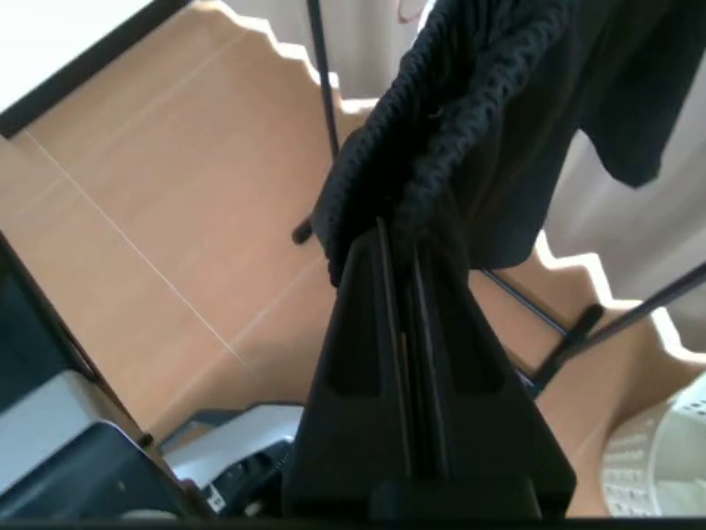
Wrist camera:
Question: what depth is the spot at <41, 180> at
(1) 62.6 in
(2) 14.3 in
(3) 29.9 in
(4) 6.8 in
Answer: 1

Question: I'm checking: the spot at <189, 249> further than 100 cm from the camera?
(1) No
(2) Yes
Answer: 2

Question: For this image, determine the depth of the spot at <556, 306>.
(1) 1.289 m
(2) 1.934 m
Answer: 1

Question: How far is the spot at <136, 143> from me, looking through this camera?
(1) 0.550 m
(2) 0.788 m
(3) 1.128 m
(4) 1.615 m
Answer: 4

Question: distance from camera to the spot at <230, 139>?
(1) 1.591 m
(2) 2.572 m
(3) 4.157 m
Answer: 1

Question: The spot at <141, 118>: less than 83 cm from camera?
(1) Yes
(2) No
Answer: 2

